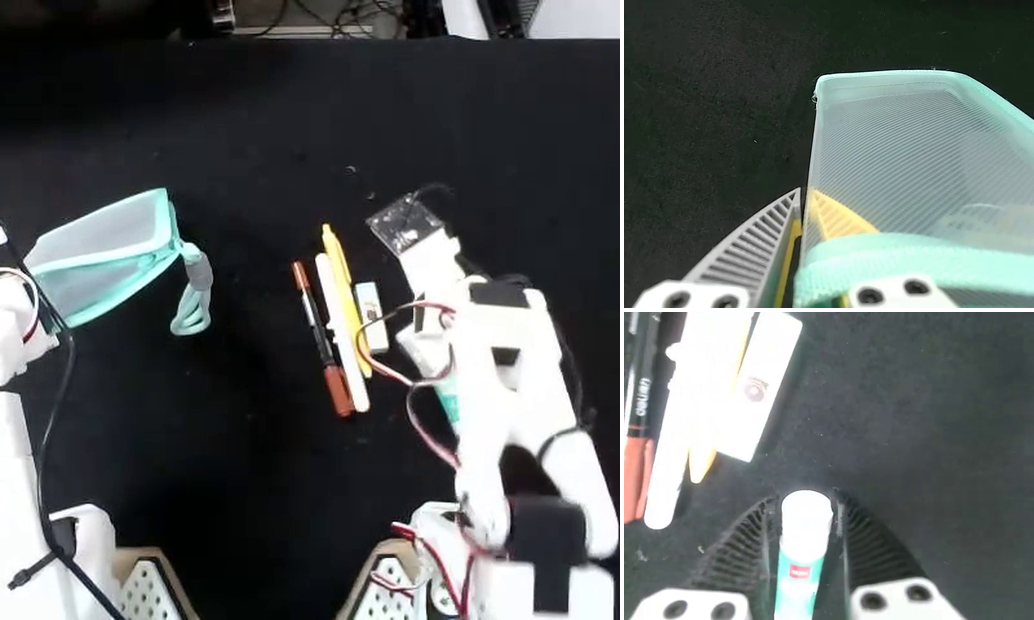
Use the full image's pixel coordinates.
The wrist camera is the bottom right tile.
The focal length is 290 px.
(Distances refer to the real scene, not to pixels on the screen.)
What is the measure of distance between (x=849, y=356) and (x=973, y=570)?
0.138 metres

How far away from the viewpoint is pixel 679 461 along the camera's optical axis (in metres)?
0.125

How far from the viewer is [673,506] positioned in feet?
0.432

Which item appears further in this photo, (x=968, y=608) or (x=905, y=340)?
(x=968, y=608)

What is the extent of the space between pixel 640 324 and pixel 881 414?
0.351 ft

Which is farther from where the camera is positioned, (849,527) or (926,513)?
(926,513)

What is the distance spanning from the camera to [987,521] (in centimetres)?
16.2

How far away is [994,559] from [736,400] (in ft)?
0.541

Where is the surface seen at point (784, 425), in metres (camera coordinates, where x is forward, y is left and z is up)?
(0.136, 0.018, 0.017)

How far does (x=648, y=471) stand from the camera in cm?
12.6

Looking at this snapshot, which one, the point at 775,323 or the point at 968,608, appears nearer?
the point at 775,323

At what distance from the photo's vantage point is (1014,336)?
0.138 m

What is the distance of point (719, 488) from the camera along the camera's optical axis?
139mm

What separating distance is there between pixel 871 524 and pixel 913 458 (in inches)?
2.12

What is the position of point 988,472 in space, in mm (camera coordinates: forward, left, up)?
(154, -86, -5)

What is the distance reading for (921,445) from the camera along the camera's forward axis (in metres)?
0.146

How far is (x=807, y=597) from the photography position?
0.137m
